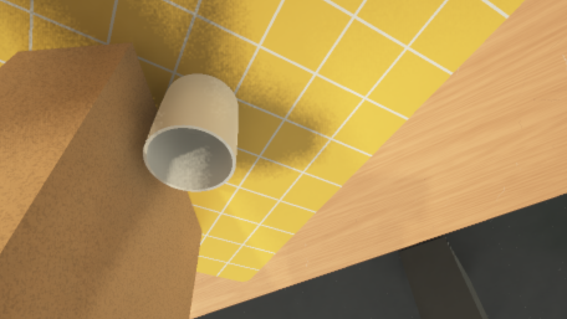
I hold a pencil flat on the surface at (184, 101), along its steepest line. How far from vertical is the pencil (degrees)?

1

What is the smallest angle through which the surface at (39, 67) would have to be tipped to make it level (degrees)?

90

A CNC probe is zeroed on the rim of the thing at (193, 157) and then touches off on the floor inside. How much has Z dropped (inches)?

2.1

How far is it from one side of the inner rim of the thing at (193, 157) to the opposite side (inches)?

1.9

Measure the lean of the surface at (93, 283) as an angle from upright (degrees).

0

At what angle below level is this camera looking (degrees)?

47

